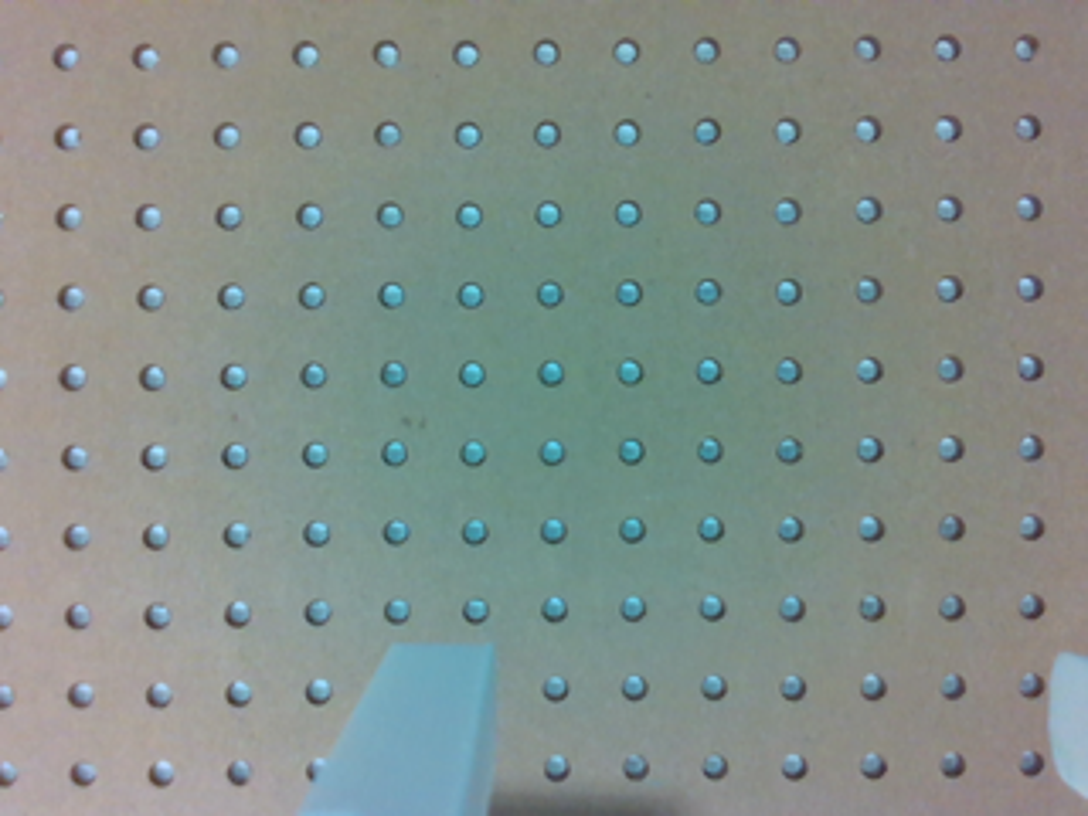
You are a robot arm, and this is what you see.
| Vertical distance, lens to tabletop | 33.5 cm. |
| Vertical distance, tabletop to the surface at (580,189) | 0.0 cm. |
